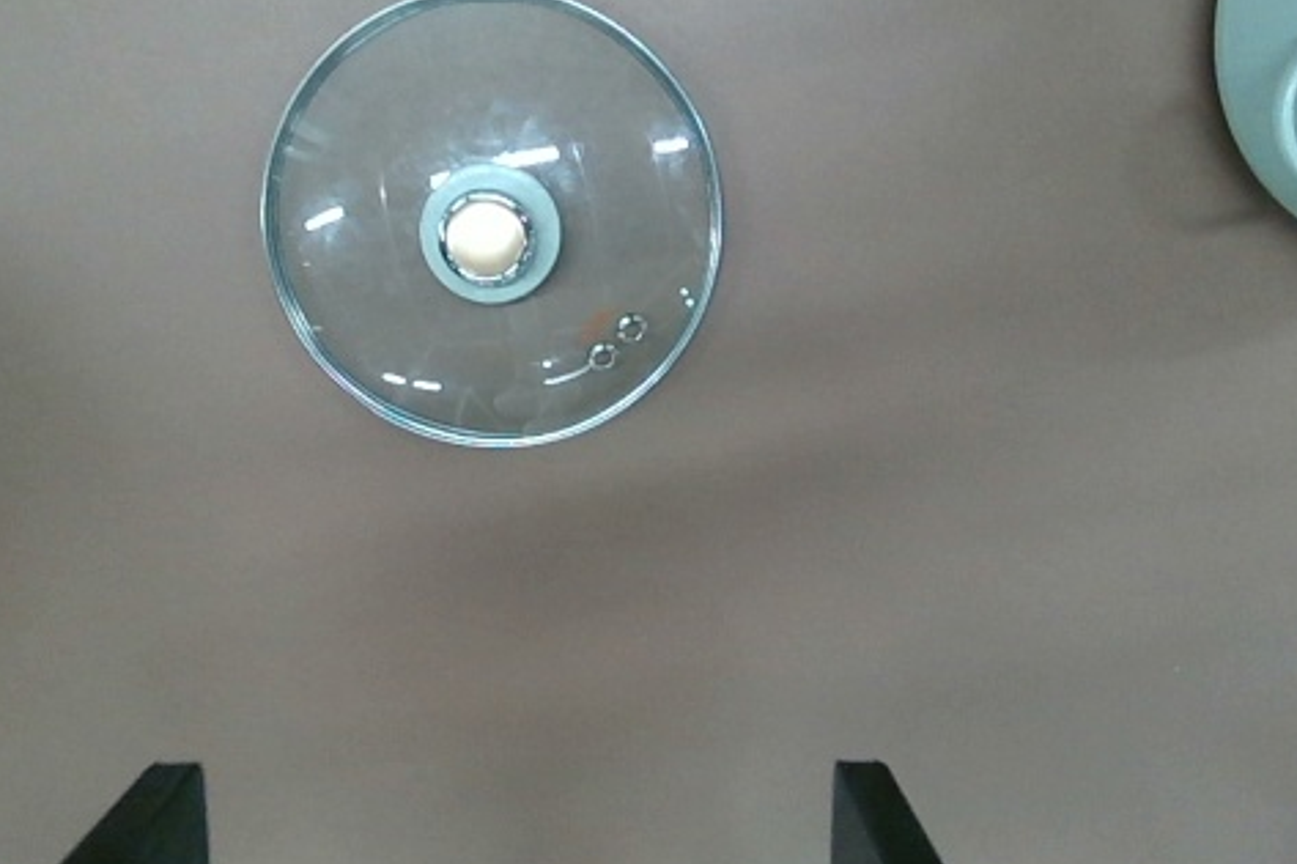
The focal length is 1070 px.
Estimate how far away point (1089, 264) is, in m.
0.573
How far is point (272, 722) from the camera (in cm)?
63.3
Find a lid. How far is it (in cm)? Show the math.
Pixel: (363, 209)
Endpoints: (264, 219), (722, 219)
Size in pixels = 722 − 264 = 458 px
Actual size ≈ 24.3 cm
Depth = focal length × actual size ÷ size in pixels = 1070 × 24.3 ÷ 458 = 56.8 cm
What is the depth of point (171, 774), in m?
0.148
